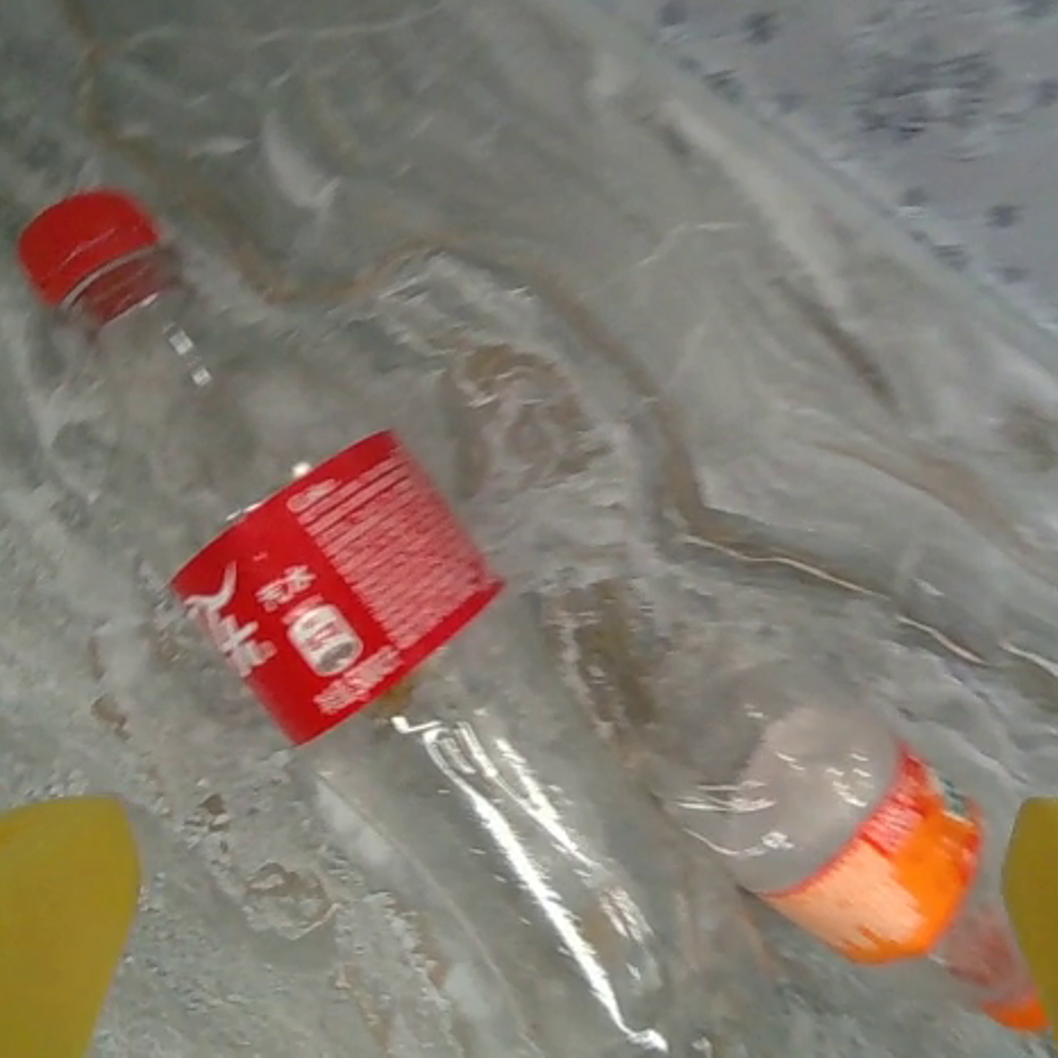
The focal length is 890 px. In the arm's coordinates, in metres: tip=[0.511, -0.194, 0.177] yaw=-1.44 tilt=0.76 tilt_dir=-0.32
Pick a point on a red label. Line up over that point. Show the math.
Red label: pixel (350, 575)
Spot straight below the gripper: (344, 768)
Offset right in the picture: about -0.010 m
Offset up in the picture: about 0.042 m
Picture right, in the arm's axes = (cos(yaw), sin(yaw)) = (cos(-1.44), sin(-1.44)) = (0.130, -0.991)
Picture up, in the arm's axes = (-sin(yaw), cos(yaw)) = (0.991, 0.130)
Move = offset right * picture right + offset up * picture up = -0.010 * (0.130, -0.991) + 0.042 * (0.991, 0.130) = (0.040, 0.015) m
Goal = tip + move = (0.511, -0.194) + (0.040, 0.015) = (0.551, -0.179) m
Distance to move = sqrt(0.040^2 + 0.015^2) = 0.043 m
Already lined up (within 0.02 m)? 0.043 >= 0.02, so no
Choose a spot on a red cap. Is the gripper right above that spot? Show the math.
Red cap: pixel (98, 228)
Spot straight below the gripper: (344, 768)
Offset right in the picture: about -0.065 m
Offset up in the picture: about 0.117 m
Picture right, in the arm's axes = (cos(yaw), sin(yaw)) = (cos(-1.44), sin(-1.44)) = (0.130, -0.991)
Picture up, in the arm's axes = (-sin(yaw), cos(yaw)) = (0.991, 0.130)
Move = offset right * picture right + offset up * picture up = -0.065 * (0.130, -0.991) + 0.117 * (0.991, 0.130) = (0.107, 0.080) m
Goal = tip + move = (0.511, -0.194) + (0.107, 0.080) = (0.618, -0.114) m
Distance to move = sqrt(0.107^2 + 0.080^2) = 0.134 m
Lined up (within 0.02 m)? 0.134 >= 0.02, so no
